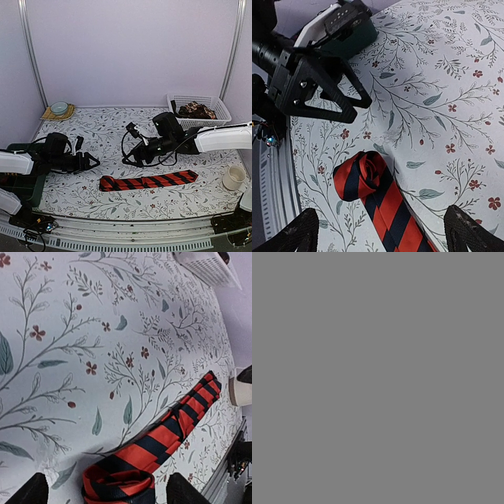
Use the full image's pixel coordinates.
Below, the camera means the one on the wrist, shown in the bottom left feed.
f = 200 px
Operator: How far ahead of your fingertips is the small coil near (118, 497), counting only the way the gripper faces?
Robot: 2.6cm
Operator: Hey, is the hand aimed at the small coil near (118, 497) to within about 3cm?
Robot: no
